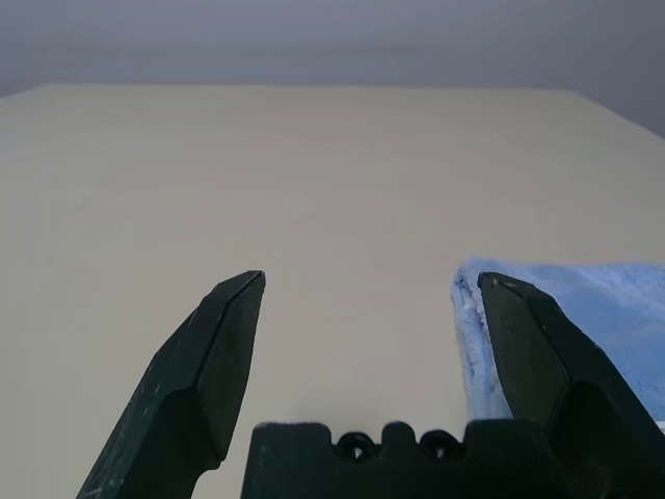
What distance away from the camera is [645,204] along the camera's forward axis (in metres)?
0.41

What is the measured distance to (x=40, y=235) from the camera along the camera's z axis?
362 millimetres

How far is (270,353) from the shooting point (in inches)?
9.18

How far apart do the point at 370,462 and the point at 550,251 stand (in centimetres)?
32.5

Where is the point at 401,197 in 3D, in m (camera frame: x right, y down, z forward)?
(0.077, -0.055, 0.429)

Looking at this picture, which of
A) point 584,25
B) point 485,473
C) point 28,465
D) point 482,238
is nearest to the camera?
point 485,473

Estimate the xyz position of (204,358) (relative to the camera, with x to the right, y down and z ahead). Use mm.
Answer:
(-25, 22, 84)

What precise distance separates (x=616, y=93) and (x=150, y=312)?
79.7cm

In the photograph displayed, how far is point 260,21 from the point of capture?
646 mm

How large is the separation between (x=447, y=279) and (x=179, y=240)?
22.3 centimetres

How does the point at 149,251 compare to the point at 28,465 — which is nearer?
the point at 28,465

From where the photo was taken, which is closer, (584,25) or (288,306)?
(288,306)

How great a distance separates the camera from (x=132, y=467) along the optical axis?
0.212ft

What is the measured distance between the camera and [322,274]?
0.997 ft

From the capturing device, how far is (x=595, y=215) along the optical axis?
1.271ft

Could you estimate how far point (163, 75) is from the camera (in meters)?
0.71

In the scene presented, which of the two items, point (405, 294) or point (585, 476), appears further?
point (405, 294)

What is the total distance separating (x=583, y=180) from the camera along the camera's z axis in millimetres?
461

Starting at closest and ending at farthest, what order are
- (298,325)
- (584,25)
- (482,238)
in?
(298,325), (482,238), (584,25)

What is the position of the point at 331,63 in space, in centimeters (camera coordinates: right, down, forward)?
(0.7, -31.3, 68.5)

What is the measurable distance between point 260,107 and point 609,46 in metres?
0.57

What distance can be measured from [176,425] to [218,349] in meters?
0.02
